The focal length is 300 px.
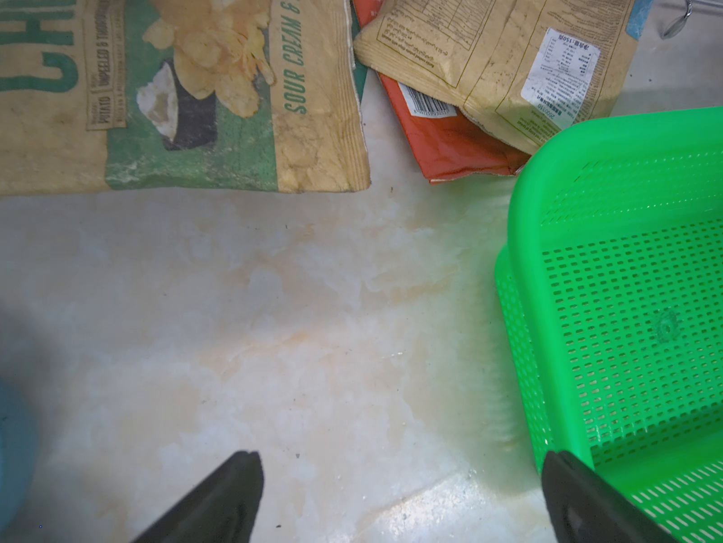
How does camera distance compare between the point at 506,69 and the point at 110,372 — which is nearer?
the point at 110,372

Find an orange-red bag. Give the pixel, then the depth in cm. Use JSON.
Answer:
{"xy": [456, 145], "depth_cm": 23.6}

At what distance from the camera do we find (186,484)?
19.5cm

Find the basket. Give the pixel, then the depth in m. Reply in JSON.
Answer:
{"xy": [652, 306], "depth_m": 0.242}

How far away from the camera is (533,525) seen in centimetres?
20.5

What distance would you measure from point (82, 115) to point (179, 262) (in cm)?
8.5

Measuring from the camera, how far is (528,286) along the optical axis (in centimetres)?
14.1

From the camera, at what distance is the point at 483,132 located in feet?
0.821

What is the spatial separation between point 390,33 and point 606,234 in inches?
9.26

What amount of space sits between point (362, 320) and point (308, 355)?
0.144 feet

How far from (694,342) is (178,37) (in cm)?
44.0

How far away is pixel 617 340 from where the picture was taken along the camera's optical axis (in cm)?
23.6

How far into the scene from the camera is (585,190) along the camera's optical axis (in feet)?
0.644

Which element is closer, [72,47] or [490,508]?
[72,47]

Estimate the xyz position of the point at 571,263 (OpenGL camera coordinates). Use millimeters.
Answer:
(181, 6, -242)

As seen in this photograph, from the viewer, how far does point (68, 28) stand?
183mm

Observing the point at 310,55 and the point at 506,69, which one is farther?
the point at 506,69

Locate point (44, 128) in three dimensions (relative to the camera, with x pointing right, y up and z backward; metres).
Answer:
(-0.157, 0.066, -0.173)

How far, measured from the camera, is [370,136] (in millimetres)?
248
